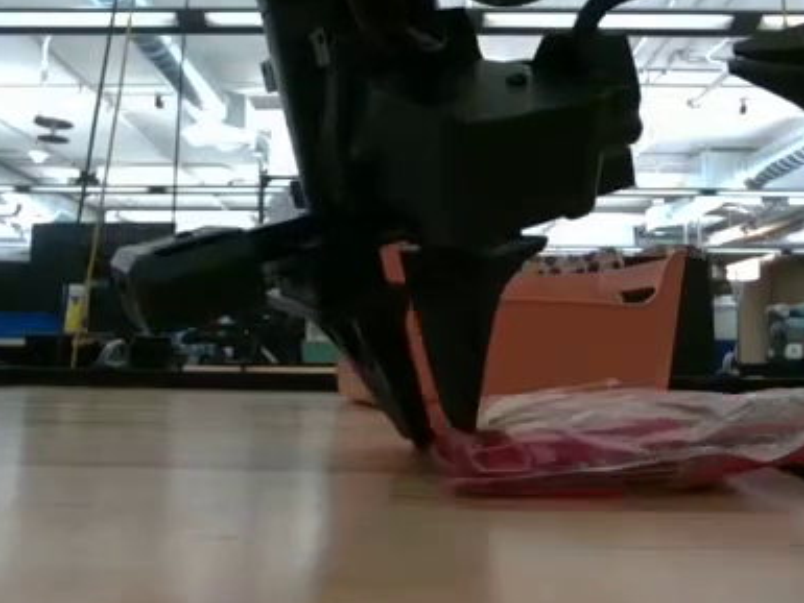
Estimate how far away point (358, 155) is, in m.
0.187
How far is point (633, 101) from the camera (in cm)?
18.4
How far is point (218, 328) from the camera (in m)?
0.178
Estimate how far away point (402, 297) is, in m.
0.208
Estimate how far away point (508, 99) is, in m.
0.164
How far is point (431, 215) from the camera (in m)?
0.171
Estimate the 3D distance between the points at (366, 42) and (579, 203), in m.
0.075
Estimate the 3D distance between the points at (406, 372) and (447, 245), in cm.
5.0
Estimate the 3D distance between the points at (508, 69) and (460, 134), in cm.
5.1
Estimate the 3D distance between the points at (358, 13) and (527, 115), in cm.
7.0
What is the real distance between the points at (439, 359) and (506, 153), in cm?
12.1
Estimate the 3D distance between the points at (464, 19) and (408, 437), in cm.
14.3
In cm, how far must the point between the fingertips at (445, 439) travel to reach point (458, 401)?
1.5
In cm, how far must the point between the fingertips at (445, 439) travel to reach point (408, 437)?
1.5
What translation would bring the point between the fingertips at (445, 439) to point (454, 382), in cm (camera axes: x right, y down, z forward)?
0.3, -2.1, 0.0
